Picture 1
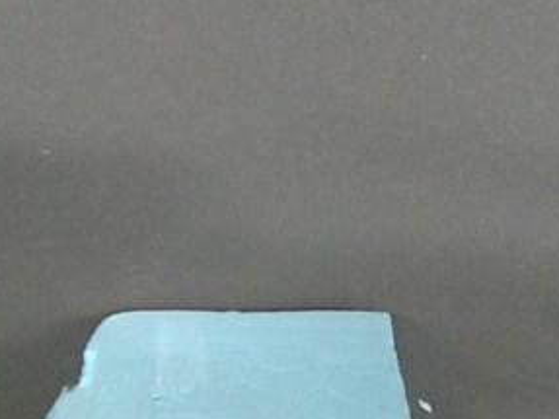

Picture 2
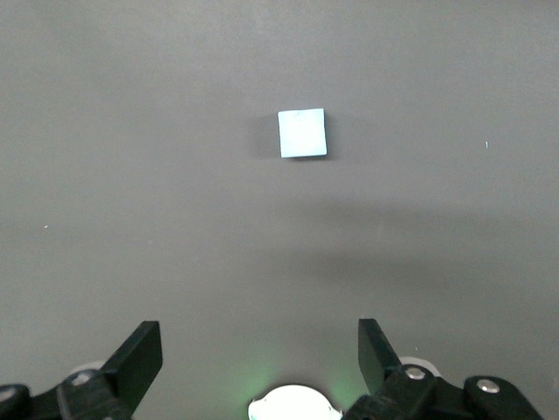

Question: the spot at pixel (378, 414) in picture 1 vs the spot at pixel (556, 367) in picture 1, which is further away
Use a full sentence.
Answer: In terms of distance to the camera, between the spot at pixel (378, 414) in picture 1 and the spot at pixel (556, 367) in picture 1 the larger belongs to the spot at pixel (556, 367) in picture 1.

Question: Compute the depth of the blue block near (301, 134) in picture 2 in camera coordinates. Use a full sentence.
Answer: From the lens, the blue block near (301, 134) in picture 2 is about 17.9 inches away.

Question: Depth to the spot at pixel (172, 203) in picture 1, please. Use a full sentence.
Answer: The estimated depth of the spot at pixel (172, 203) in picture 1 from the camera is 6.5 inches.

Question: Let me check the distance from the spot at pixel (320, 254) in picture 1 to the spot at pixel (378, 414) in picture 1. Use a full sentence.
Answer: In the real scene, the spot at pixel (320, 254) in picture 1 and the spot at pixel (378, 414) in picture 1 are separated by 1.9 inches, point to point.

